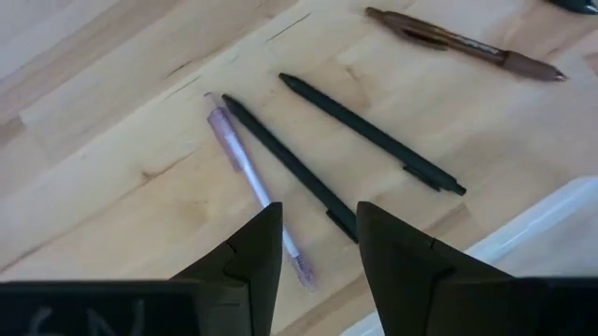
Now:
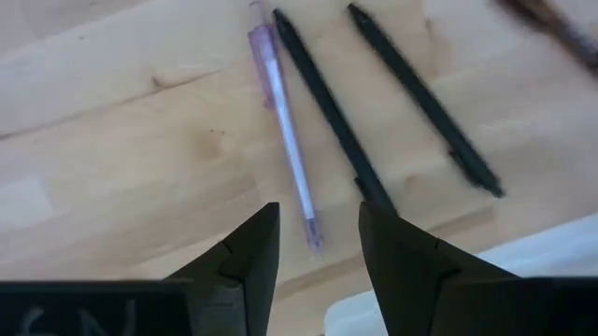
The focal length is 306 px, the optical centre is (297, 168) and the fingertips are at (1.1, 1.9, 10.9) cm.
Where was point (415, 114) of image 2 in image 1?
[362, 143]
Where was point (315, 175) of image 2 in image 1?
[291, 218]
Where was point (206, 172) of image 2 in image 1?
[197, 238]
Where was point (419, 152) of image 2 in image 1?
[377, 174]
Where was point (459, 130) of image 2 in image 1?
[404, 146]
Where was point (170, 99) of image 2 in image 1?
[158, 185]
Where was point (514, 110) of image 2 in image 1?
[448, 116]
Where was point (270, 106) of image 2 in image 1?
[238, 169]
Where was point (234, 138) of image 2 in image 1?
[216, 204]
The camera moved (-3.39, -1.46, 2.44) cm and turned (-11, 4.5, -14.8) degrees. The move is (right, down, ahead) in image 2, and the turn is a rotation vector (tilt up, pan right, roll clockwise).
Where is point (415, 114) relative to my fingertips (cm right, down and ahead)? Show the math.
Same point in image 1: (362, 143)
Lens distortion: small
With the camera's turn undone = (362, 143) rotated by (11, -4.5, 14.8) degrees = (351, 99)
Shift in x = 351 - 415 = -64 px
Pixels from centre = 351 - 297 = 54 px
Depth = (focal length * move right - pixels from centre * move ahead) / shift = (306 * (-3.39) - 54 * 2.44) / (-64) = (-1037.34 - 131.76) / (-64) = -1169.1 / (-64) = 18.3 cm
Right of the camera = (x - centre x) * depth / focal length = (415 - 297) * 18.3 / 306 = 7.1 cm
Down from the camera = (y - centre y) * depth / focal length = (114 - 168) * 18.3 / 306 = -3.2 cm
Offset = (right, down, depth) - fingertips = (7.1, -3.2, 18.3) - (1.1, 1.9, 10.9) = (6.0, -5.1, 7.4) cm
Between the fingers? no
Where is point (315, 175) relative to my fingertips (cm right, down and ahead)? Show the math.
Same point in image 1: (291, 218)
Lens distortion: small
With the camera's turn undone = (291, 218) rotated by (11, -4.5, 14.8) degrees = (262, 153)
Shift in x = 262 - 315 = -53 px
Pixels from centre = 262 - 297 = -35 px
Depth = (focal length * move right - pixels from centre * move ahead) / shift = (306 * (-3.39) - (-35) * 2.44) / (-53) = (-1037.34 - (-85.4)) / (-53) = -951.94 / (-53) = 18.0 cm
Right of the camera = (x - centre x) * depth / focal length = (315 - 297) * 18.0 / 306 = 1.1 cm
Down from the camera = (y - centre y) * depth / focal length = (175 - 168) * 18.0 / 306 = 0.4 cm
Offset = (right, down, depth) - fingertips = (1.1, 0.4, 18.0) - (1.1, 1.9, 10.9) = (0.0, -1.5, 7.1) cm
Between the fingers? no
